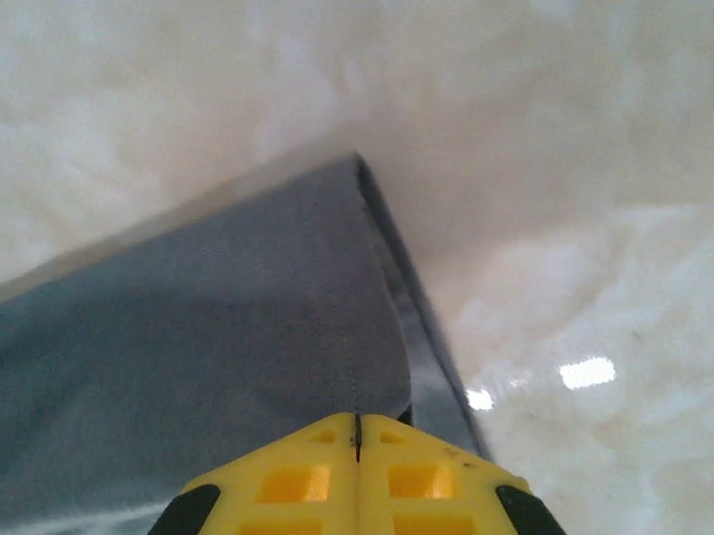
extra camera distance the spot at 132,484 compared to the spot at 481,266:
2.2 cm
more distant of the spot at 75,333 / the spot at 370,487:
The spot at 75,333
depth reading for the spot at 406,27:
11.2 cm
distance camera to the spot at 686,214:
11.5 cm
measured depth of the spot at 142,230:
13.8 cm
